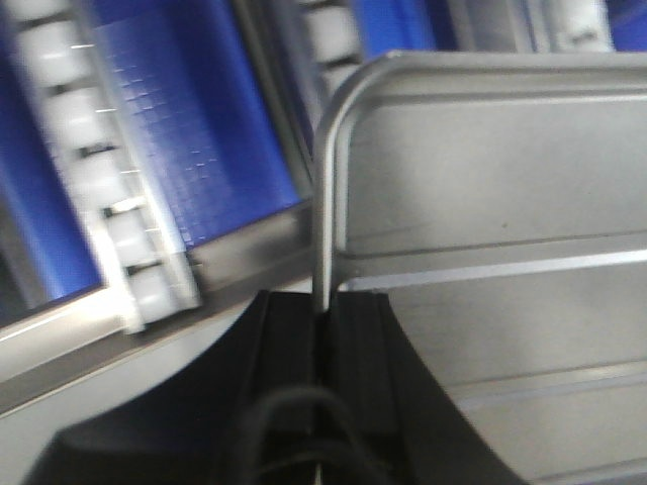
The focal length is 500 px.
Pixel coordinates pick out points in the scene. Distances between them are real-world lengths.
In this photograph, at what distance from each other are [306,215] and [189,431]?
24.2cm

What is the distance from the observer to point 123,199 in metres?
0.268

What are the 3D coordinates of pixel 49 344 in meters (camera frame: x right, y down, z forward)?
(-0.141, 0.068, 0.274)

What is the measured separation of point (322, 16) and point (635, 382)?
0.224 metres

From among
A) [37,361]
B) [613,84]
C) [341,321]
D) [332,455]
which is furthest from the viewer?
[37,361]

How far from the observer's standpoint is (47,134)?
262 mm

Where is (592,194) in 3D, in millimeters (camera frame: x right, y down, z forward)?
(80, -7, 139)

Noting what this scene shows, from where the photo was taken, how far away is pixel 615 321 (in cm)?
15.1

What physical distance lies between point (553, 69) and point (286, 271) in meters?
0.197

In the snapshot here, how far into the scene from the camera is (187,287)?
0.920 ft

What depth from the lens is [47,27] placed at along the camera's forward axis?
0.257m

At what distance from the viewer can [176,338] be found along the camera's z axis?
27.2 cm

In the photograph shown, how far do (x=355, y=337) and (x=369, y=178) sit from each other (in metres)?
0.046

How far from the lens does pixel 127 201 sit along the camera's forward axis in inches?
10.58

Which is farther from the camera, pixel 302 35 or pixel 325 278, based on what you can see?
pixel 302 35

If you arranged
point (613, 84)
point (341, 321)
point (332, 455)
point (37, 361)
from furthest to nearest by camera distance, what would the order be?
point (37, 361), point (613, 84), point (341, 321), point (332, 455)

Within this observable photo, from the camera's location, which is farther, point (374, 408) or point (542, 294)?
point (542, 294)

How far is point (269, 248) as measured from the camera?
0.299 meters

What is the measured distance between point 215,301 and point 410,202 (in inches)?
7.15

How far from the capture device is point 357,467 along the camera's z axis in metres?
0.069

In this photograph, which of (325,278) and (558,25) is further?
(558,25)

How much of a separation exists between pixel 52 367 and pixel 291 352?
23.1cm

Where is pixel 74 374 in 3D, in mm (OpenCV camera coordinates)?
(-124, 83, 267)
